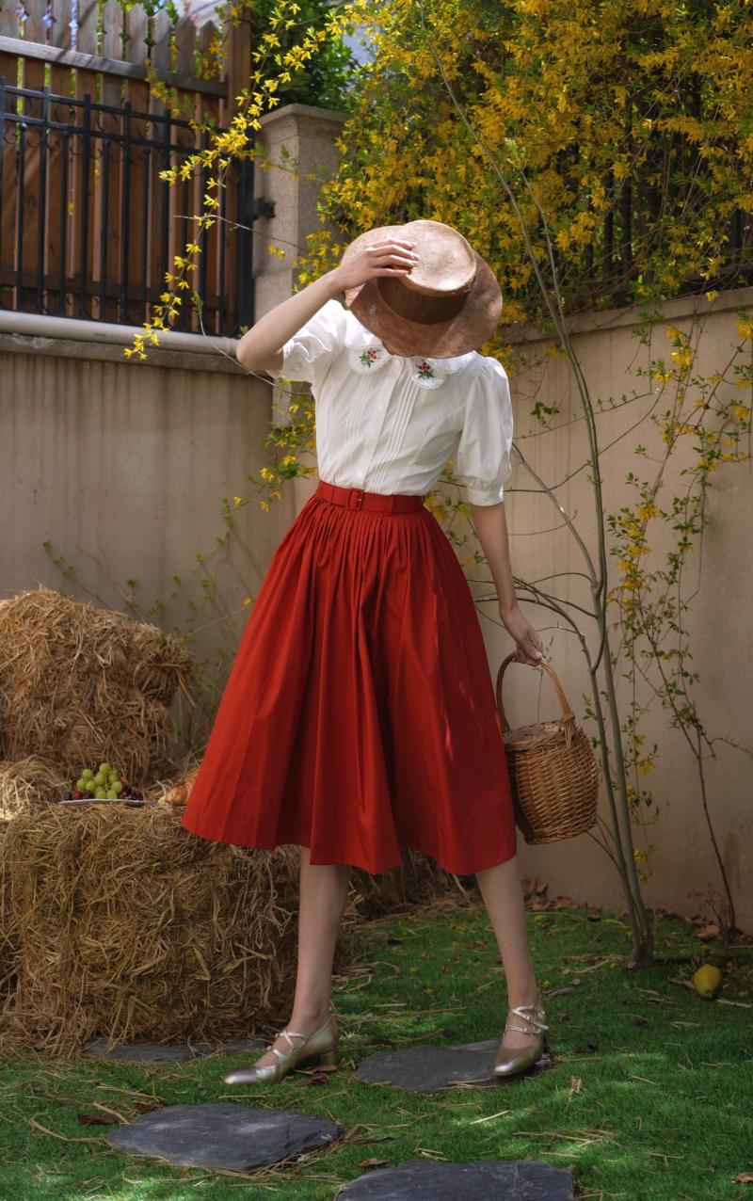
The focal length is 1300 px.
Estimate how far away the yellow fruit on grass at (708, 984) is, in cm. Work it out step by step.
Opposite edges: (706, 963), (707, 999)
Real size ≈ 9.6 cm
Apparent size = sqrt((707 - 706)^2 + (999 - 963)^2) = 36 px
Depth = focal length * real size / apparent size = 1300 * 9.6 / 36 = 346.7 cm
